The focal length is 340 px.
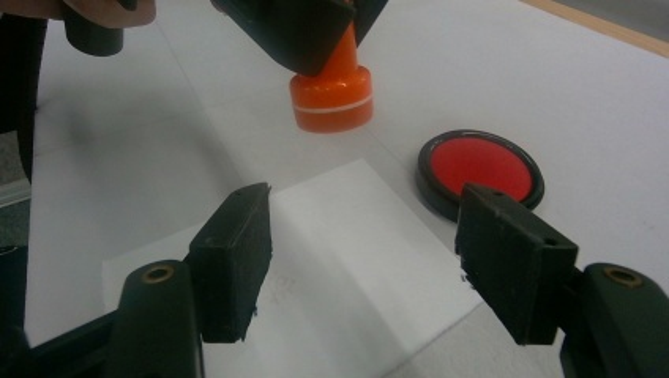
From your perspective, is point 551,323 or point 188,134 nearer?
point 551,323

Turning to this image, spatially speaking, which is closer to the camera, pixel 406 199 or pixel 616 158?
pixel 406 199

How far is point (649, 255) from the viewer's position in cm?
16.9

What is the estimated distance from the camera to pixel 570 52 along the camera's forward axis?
315 millimetres

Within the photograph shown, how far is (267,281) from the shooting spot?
0.157 m

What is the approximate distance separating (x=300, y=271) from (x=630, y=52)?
0.368m

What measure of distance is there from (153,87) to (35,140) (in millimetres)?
84

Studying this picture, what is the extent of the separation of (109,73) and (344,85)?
0.272 metres

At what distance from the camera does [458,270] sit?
0.162m

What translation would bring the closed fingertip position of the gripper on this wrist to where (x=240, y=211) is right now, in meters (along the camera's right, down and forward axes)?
(-0.030, -0.001, -0.034)

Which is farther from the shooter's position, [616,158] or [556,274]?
[616,158]

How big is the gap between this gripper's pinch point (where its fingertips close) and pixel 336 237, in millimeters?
65

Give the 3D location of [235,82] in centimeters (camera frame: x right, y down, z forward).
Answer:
(-7.7, -8.3, 26.9)

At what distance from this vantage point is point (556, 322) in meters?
0.070

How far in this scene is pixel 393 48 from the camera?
314 millimetres

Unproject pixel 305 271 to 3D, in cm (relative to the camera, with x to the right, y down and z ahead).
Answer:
(-1.3, 3.9, 16.1)

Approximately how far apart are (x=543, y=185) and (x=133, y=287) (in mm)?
193

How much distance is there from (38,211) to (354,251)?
170 millimetres

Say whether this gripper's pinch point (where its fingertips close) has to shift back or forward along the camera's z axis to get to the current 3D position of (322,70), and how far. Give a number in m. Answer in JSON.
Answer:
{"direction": "back", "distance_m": 0.028}

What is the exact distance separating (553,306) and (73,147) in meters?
0.261

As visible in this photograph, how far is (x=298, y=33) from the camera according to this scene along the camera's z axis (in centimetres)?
7.7

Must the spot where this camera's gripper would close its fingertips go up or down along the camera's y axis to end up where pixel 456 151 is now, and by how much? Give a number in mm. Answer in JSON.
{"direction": "up", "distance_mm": 28}

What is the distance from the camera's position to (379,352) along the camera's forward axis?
0.449 feet

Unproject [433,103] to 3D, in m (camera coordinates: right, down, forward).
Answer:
(0.074, -0.064, 0.256)

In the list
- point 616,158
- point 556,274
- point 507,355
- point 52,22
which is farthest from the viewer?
point 52,22

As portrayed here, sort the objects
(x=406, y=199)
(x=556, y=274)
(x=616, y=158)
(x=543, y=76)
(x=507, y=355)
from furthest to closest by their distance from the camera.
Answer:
1. (x=543, y=76)
2. (x=616, y=158)
3. (x=406, y=199)
4. (x=507, y=355)
5. (x=556, y=274)

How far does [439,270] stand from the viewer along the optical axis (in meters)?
0.162
